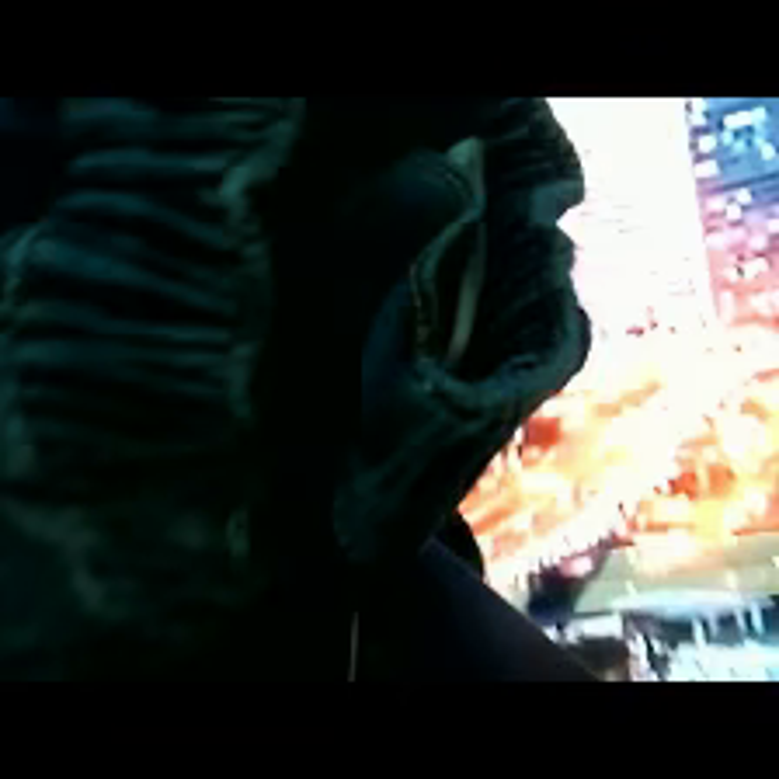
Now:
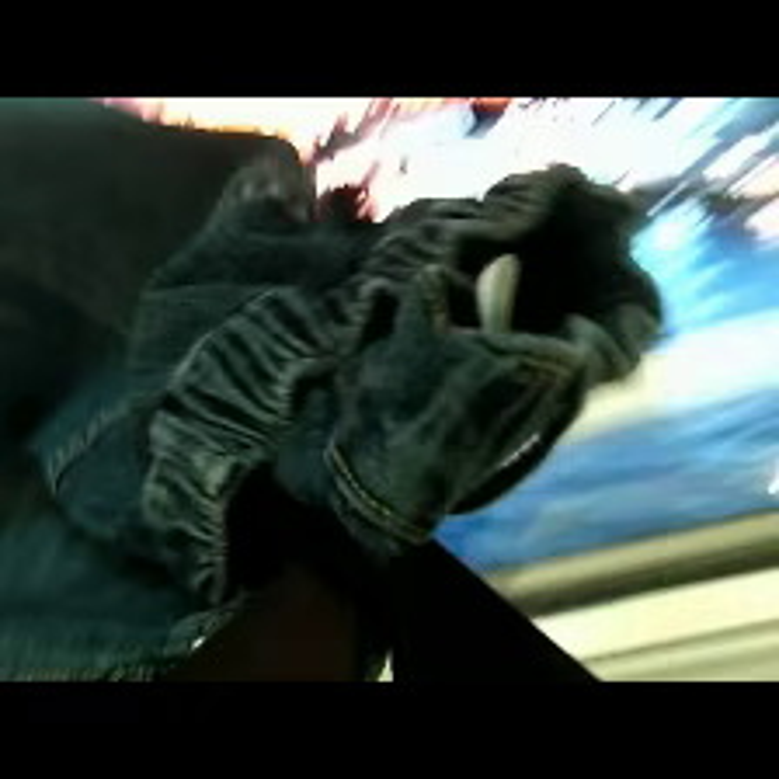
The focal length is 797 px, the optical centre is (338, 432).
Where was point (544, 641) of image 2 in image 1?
on the gripper
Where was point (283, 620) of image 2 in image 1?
on the gripper
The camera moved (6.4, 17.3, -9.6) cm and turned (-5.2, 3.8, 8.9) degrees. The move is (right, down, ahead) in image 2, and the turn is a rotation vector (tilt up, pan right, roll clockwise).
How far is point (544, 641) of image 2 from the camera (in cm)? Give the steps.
Same point in image 1: it moves with the camera, so can't triangulate
Depth: about 10.9 cm
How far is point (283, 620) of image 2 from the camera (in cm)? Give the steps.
Same point in image 1: it moves with the camera, so can't triangulate
Depth: about 11.4 cm
